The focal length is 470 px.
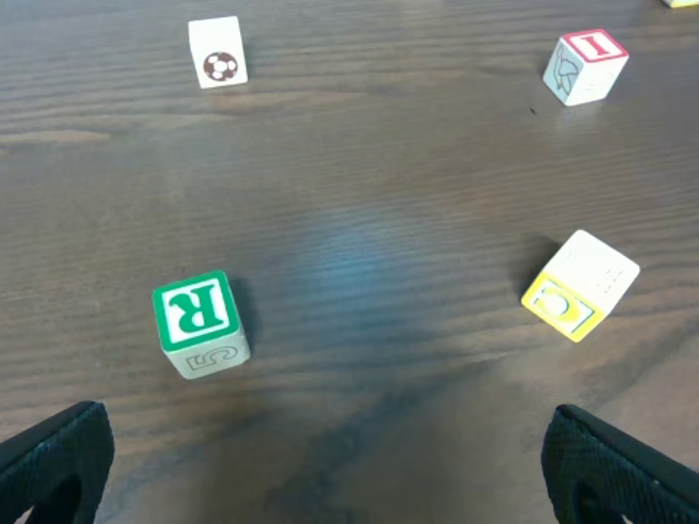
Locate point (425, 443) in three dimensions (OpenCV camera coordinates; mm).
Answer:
(30, 71, 187)

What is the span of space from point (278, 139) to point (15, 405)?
18.7 cm

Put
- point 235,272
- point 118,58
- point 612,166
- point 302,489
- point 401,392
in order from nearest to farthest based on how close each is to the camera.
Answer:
point 302,489 → point 401,392 → point 235,272 → point 612,166 → point 118,58

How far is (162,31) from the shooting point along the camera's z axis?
33.5 centimetres

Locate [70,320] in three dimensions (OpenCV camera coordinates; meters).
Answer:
(-0.128, 0.027, 0.209)

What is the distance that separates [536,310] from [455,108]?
14.3 centimetres

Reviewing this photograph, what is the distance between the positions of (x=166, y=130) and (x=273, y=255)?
0.375ft

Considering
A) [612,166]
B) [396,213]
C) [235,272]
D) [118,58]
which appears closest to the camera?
[235,272]

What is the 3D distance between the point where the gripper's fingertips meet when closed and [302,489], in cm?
9.7

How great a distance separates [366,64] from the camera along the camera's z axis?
318mm

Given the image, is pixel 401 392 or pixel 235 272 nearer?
pixel 401 392

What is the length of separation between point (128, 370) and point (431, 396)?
12.9cm

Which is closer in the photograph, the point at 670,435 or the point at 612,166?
the point at 670,435

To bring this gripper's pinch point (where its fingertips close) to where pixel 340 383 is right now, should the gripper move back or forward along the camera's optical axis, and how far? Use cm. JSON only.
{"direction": "forward", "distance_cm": 10.4}

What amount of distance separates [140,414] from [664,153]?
309 millimetres

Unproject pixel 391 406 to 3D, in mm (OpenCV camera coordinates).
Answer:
(17, 59, 194)

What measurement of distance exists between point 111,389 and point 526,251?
0.664ft

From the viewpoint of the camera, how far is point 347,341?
20.9cm

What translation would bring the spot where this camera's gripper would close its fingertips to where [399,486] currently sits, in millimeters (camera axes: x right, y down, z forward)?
(25, 51, 83)

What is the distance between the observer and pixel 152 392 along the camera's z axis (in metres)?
0.193

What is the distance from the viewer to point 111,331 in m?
0.207

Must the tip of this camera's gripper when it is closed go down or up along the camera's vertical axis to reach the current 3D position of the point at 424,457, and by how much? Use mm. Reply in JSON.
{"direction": "down", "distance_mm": 42}

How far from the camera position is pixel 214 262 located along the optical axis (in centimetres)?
22.9

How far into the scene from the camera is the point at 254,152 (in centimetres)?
27.0

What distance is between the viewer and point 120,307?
0.213m

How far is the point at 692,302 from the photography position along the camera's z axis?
227 millimetres

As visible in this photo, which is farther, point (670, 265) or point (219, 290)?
point (670, 265)
